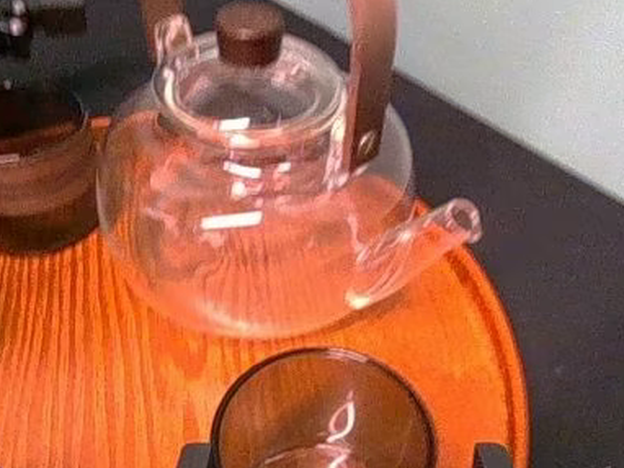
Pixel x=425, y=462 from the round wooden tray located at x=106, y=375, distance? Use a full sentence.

The distance from pixel x=425, y=462 to the round wooden tray located at x=106, y=375 is 14.9 cm.

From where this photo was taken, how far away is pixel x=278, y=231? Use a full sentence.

The distance between the lens and pixel x=278, y=231 is 24.8 cm.

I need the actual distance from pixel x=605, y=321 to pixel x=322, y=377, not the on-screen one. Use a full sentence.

Measured point to point, pixel x=605, y=321 and pixel x=322, y=377 are 16.5 cm apart.

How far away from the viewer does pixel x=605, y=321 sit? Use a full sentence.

From where the picture was taken, pixel x=605, y=321 is about 30.6 cm away.

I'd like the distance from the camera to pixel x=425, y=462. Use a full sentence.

Pixel x=425, y=462 is at a depth of 18.1 cm.

